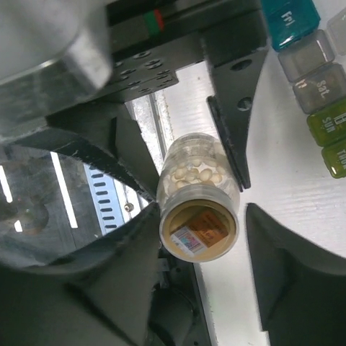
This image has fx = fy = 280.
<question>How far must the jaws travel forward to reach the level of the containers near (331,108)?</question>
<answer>9.8 cm</answer>
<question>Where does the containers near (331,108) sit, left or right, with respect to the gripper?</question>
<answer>Right</answer>
